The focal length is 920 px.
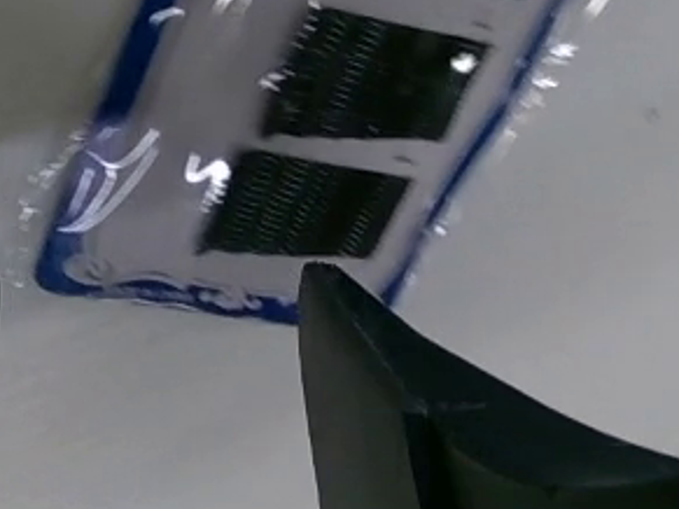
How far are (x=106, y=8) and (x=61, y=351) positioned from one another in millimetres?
71

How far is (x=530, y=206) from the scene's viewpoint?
8.17 inches

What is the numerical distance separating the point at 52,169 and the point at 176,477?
0.091m

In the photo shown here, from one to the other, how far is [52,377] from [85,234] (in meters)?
0.034

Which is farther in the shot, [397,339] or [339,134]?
[339,134]

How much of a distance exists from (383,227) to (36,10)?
8.7 centimetres

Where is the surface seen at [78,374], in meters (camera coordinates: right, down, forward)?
(-0.052, 0.024, 0.180)

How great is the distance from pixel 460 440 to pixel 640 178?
0.153m

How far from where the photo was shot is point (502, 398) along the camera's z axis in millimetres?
94

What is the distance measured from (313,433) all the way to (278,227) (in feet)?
0.178

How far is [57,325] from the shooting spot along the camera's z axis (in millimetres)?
170

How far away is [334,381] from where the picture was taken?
116 millimetres

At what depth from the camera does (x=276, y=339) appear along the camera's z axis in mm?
198

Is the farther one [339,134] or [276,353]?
[276,353]

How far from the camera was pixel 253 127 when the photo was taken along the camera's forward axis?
162mm

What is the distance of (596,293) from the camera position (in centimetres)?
23.7

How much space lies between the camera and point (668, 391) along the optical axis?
0.922 ft

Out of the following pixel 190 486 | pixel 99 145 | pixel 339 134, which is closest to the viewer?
pixel 99 145

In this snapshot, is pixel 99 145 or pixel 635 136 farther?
pixel 635 136

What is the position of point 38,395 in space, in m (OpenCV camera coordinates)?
(-0.060, 0.028, 0.179)

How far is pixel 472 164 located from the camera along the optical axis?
192mm

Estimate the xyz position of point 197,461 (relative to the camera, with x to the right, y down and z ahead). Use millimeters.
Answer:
(-33, 47, 212)

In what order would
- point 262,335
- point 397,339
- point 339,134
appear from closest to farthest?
point 397,339, point 339,134, point 262,335
